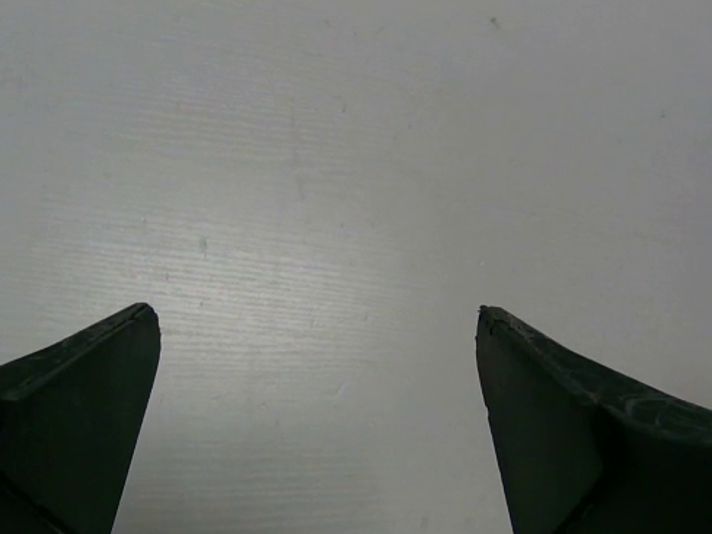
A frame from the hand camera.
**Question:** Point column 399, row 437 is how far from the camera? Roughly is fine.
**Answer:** 32 cm

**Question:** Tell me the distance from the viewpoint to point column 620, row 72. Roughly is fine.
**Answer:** 43 cm

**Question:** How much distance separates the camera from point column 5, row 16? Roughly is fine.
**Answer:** 29 cm

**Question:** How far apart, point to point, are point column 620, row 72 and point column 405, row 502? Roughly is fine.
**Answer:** 35 cm

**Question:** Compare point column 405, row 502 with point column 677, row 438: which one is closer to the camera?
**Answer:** Point column 677, row 438

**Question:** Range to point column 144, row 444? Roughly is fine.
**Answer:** 27 cm

